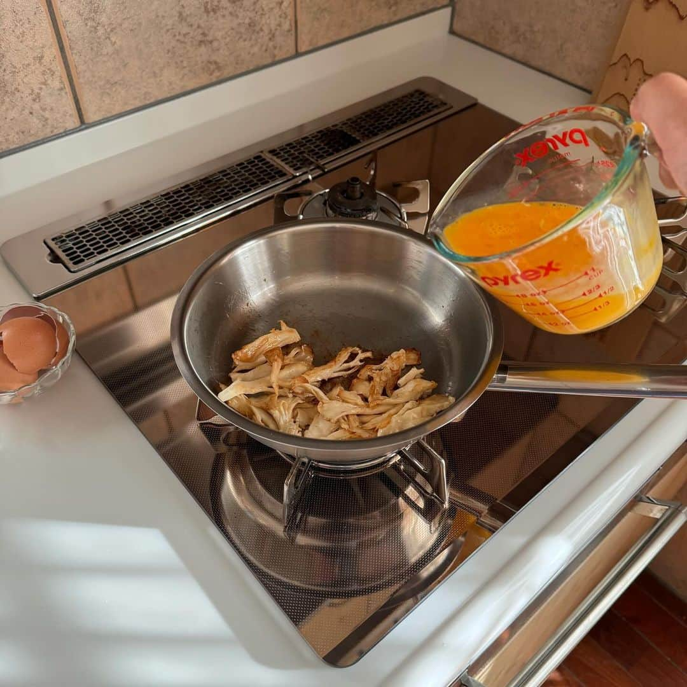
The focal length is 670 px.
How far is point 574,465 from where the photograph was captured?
0.62 m

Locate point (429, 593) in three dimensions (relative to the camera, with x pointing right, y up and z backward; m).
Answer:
(0.07, -0.20, -0.53)

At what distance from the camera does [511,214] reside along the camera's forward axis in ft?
1.86

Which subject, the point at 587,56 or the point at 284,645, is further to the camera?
the point at 587,56

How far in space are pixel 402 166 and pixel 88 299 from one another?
472 mm

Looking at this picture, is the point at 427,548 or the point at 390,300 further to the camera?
the point at 390,300

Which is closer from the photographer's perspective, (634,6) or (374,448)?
(374,448)

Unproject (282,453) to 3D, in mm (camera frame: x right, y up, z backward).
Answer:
(-57, -102, -621)

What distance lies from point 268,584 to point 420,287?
33cm

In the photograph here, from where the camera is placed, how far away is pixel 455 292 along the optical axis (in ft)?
2.17

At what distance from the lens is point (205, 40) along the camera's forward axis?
3.13 ft

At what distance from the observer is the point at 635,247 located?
48 cm

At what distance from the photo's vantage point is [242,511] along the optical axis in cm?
58

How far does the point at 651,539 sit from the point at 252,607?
0.54 m

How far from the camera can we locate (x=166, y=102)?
97cm

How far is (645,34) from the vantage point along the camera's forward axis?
3.02ft

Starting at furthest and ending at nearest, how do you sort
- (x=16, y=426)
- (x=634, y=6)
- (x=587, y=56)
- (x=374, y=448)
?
1. (x=587, y=56)
2. (x=634, y=6)
3. (x=16, y=426)
4. (x=374, y=448)

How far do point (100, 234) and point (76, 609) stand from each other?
47 centimetres

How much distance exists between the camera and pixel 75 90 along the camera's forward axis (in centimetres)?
88

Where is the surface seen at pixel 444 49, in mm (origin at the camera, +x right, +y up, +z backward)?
(183, 532, -1214)

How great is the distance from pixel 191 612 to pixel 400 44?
3.35 ft

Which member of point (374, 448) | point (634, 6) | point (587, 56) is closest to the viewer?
point (374, 448)

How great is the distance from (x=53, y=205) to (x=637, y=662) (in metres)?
1.26
